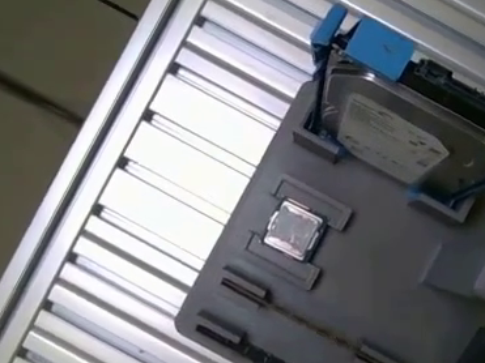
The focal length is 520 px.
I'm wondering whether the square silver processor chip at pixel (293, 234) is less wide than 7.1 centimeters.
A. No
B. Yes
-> B
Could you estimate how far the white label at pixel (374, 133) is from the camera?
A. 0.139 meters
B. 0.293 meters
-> B
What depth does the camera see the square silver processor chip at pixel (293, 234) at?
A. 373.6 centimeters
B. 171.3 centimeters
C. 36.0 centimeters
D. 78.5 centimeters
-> C
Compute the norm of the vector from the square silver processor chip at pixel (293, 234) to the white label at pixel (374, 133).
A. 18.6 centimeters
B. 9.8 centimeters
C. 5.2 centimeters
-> B
